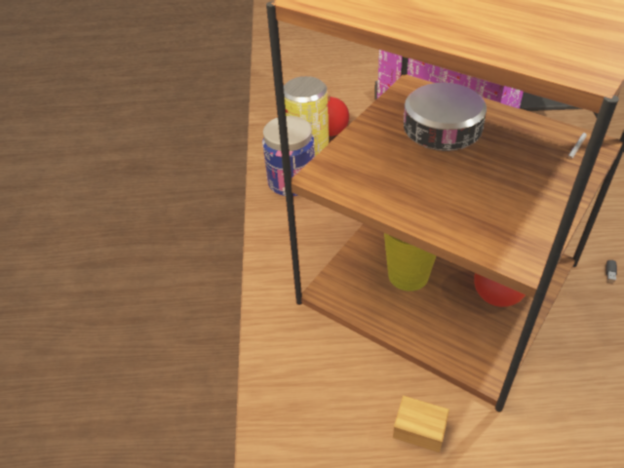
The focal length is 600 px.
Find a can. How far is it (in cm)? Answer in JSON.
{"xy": [444, 116], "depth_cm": 61.5}
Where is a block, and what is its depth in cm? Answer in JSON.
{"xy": [420, 423], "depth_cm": 60.0}
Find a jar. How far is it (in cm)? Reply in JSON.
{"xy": [297, 150], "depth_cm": 82.9}
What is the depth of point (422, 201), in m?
0.578
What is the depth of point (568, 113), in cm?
100.3
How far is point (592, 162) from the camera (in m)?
0.394
